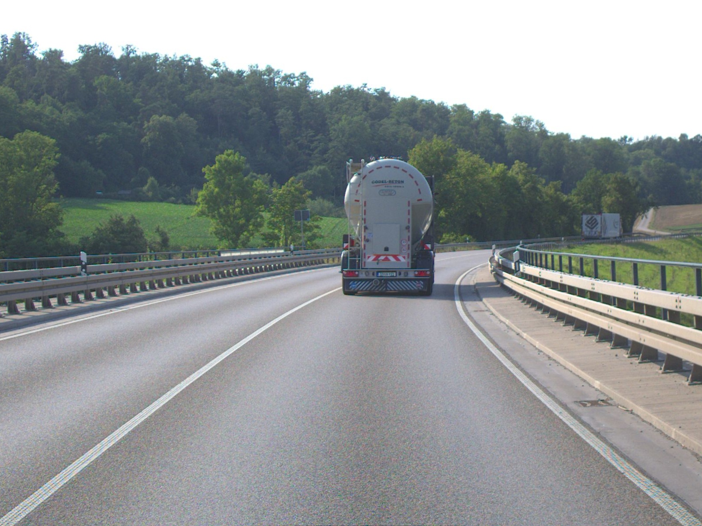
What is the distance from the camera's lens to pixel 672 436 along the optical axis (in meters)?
10.6

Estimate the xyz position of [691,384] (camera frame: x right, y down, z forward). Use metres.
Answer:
(2.94, 1.04, 13.01)

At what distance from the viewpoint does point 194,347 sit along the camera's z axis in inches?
737

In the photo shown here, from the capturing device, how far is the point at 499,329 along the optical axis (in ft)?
71.8

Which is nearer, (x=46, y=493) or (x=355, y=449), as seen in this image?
(x=46, y=493)

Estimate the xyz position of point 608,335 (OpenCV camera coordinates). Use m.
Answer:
(3.26, 0.91, 19.07)

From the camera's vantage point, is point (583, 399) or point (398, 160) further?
point (398, 160)

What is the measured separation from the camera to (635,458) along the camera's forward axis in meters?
9.58

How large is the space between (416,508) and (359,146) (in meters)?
33.6

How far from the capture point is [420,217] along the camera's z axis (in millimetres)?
40693

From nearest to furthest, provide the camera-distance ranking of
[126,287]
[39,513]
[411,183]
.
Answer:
[39,513] → [126,287] → [411,183]

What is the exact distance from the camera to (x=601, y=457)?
9.64 m

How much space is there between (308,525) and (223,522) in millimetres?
417

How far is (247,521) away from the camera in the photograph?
7.38m

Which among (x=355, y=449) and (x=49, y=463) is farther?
(x=355, y=449)

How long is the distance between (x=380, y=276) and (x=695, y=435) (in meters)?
30.2

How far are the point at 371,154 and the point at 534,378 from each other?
26.9 metres

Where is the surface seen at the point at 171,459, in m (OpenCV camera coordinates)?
(-1.12, 1.23, 9.43)

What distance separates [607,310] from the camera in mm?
19113

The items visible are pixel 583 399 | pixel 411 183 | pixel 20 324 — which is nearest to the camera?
pixel 583 399

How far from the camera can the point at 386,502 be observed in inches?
313

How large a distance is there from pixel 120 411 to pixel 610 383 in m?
4.83

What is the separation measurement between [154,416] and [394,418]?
1.84 metres
